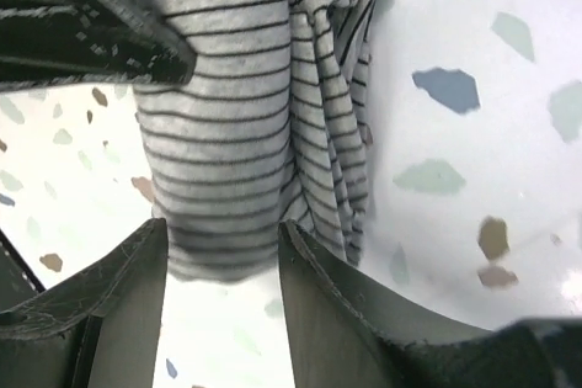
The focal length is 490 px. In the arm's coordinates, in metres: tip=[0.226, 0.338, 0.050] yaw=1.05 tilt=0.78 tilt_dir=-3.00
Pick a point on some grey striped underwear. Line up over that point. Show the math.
Grey striped underwear: at (255, 144)
Going straight down, the gripper lands at: (220, 228)
Gap right in the picture: about 0.010 m
Gap up in the picture: about 0.028 m
Picture right, in the arm's axes = (cos(yaw), sin(yaw)) = (cos(1.05), sin(1.05)) = (0.498, 0.867)
Picture up, in the arm's axes = (-sin(yaw), cos(yaw)) = (-0.867, 0.498)
Move = gap right * picture right + gap up * picture up = 0.010 * (0.498, 0.867) + 0.028 * (-0.867, 0.498) = (-0.019, 0.023) m
Goal = tip + move = (0.226, 0.338) + (-0.019, 0.023) = (0.207, 0.361) m
Length of the move = sqrt((-0.019)^2 + 0.023^2) = 0.030 m
Lined up already (within 0.02 m)? 0.030 >= 0.02, so no
